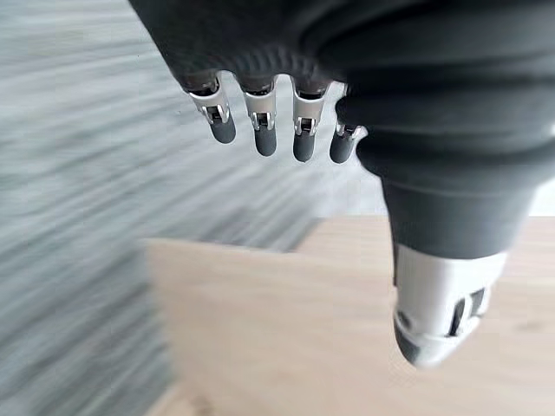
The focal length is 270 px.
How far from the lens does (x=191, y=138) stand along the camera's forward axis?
0.717 metres

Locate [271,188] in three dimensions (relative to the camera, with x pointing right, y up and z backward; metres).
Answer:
(-0.040, 0.120, -0.947)

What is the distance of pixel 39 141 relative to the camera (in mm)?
492

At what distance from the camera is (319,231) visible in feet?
3.613

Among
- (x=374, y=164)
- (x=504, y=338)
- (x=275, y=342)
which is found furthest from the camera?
(x=275, y=342)

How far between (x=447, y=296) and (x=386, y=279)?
7.69 inches

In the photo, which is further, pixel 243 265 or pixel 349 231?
pixel 349 231

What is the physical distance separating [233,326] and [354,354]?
8.88 inches

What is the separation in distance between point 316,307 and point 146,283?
48.8 centimetres

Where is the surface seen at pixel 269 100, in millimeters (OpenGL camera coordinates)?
(-8, 69, -153)

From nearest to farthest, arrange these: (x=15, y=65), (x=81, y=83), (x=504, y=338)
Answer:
(x=504, y=338) → (x=15, y=65) → (x=81, y=83)

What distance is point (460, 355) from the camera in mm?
226

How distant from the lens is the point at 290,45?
61mm

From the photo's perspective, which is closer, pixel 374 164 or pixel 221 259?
pixel 374 164

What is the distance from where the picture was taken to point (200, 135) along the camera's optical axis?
739 millimetres

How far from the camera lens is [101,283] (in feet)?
1.875

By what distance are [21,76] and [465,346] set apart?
748 mm

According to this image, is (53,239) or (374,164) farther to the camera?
(53,239)

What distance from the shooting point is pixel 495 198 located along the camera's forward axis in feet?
0.168

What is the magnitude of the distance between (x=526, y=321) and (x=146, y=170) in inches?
27.15

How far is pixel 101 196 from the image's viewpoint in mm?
567

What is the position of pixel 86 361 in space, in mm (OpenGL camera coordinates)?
(-404, -287, -556)
